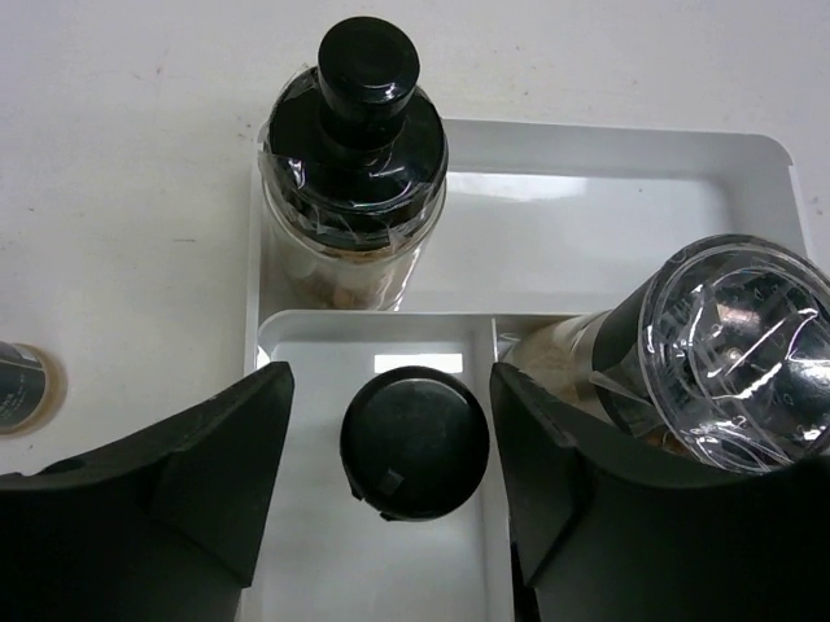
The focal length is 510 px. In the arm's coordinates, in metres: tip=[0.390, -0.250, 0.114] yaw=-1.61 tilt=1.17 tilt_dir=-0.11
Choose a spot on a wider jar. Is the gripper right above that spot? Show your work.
Wider jar: pixel (353, 158)
Where the gripper would land: (389, 374)
Offset right in the picture ≈ -0.013 m
Offset up in the picture ≈ 0.059 m
Picture right, in the arm's axes = (cos(yaw), sin(yaw)) = (cos(-1.61), sin(-1.61)) = (-0.039, -0.999)
Picture up, in the arm's axes = (-sin(yaw), cos(yaw)) = (0.999, -0.039)
Move = offset right * picture right + offset up * picture up = -0.013 * (-0.039, -0.999) + 0.059 * (0.999, -0.039) = (0.059, 0.011) m
New position = tip + move = (0.390, -0.250) + (0.059, 0.011) = (0.449, -0.239) m
Length of the move = sqrt(0.059^2 + 0.011^2) = 0.060 m
Lined up (within 0.02 m)? 0.060 >= 0.02, so no
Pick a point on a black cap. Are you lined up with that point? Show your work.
Black cap: pixel (413, 434)
Where the gripper would land: (389, 374)
Offset right in the picture ≈ 0.006 m
Offset up in the picture ≈ -0.018 m
Picture right, in the arm's axes = (cos(yaw), sin(yaw)) = (cos(-1.61), sin(-1.61)) = (-0.039, -0.999)
Picture up, in the arm's axes = (-sin(yaw), cos(yaw)) = (0.999, -0.039)
Move = offset right * picture right + offset up * picture up = 0.006 * (-0.039, -0.999) + (-0.018) * (0.999, -0.039) = (-0.018, -0.005) m
New position = tip + move = (0.390, -0.250) + (-0.018, -0.005) = (0.372, -0.255) m
Length of the move = sqrt((-0.018)^2 + (-0.005)^2) = 0.019 m
Lined up (within 0.02 m)? 0.019 < 0.02, so yes
